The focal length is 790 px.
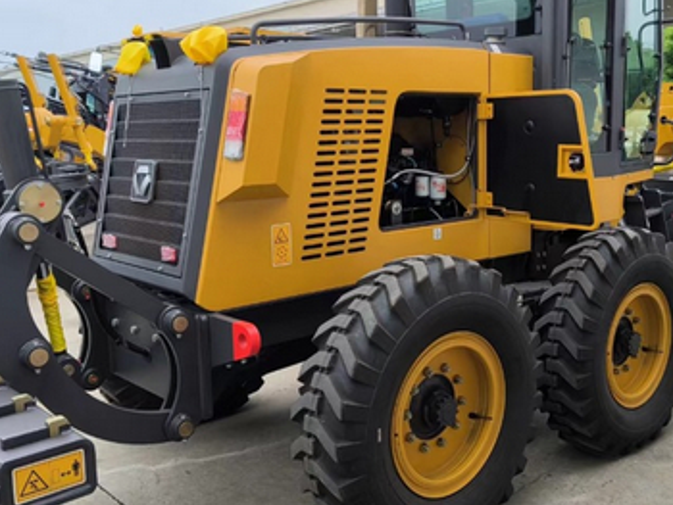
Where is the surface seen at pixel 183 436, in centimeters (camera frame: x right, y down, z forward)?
(-58, 71, 308)

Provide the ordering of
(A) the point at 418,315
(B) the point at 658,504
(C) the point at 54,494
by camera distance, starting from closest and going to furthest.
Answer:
(C) the point at 54,494, (A) the point at 418,315, (B) the point at 658,504

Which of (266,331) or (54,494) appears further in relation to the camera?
(266,331)

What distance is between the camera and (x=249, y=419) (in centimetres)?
476

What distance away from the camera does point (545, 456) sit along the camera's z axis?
4.00 metres

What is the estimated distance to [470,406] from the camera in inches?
130

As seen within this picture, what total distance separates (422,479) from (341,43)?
1827 millimetres

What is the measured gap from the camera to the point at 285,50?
312cm

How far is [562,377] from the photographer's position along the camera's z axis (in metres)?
3.60

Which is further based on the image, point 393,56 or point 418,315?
point 393,56

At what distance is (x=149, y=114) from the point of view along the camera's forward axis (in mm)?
3558

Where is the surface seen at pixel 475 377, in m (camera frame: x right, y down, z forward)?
(0.59, 0.53, 3.32)

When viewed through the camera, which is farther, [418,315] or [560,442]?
[560,442]

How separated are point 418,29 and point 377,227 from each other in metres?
1.67

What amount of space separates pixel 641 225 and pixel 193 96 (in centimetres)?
283

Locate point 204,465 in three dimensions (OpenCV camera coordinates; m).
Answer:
(-0.68, 1.11, 4.17)

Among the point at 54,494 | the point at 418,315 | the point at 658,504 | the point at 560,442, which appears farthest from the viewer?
the point at 560,442

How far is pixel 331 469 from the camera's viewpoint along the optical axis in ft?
9.16

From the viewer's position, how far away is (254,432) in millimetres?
4561

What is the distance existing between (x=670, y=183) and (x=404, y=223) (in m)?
3.85

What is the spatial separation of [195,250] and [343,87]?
35.2 inches

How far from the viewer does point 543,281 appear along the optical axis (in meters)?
4.36

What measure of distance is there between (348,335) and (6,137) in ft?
4.51
